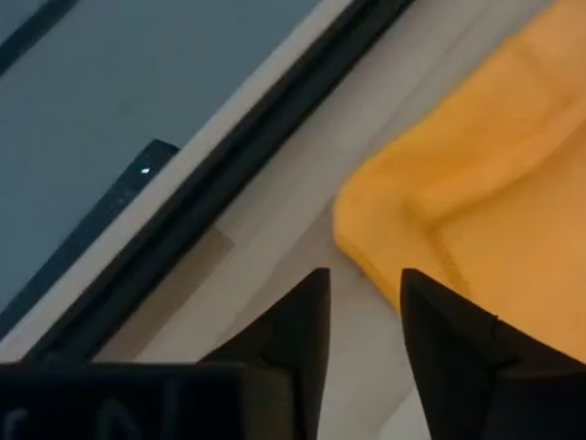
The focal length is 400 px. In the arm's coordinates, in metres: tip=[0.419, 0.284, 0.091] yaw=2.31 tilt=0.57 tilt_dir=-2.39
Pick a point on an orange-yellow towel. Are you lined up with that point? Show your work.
Orange-yellow towel: pixel (545, 195)
Going straight down, the gripper lands at: (358, 301)
Gap right in the image ~ 0.099 m
Gap up in the image ~ 0.053 m
Image right, in the arm's axes = (cos(yaw), sin(yaw)) = (cos(2.31), sin(2.31)) = (-0.674, 0.739)
Image up, in the arm's axes = (-sin(yaw), cos(yaw)) = (-0.739, -0.674)
Move = gap right * image right + gap up * image up = 0.099 * (-0.674, 0.739) + 0.053 * (-0.739, -0.674) = (-0.106, 0.037) m
Target = tip + move = (0.419, 0.284) + (-0.106, 0.037) = (0.313, 0.321) m
Length of the move = sqrt((-0.106)**2 + 0.037**2) = 0.112 m
Lined up (within 0.02 m)? 0.112 >= 0.02, so no
